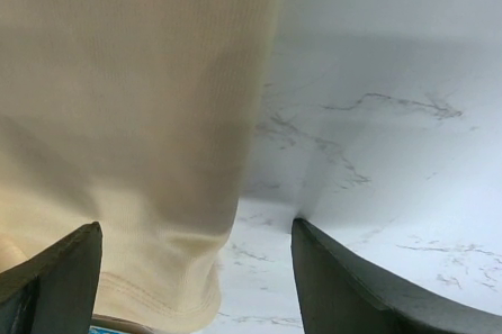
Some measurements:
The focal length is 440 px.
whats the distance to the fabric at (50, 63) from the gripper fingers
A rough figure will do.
7 cm

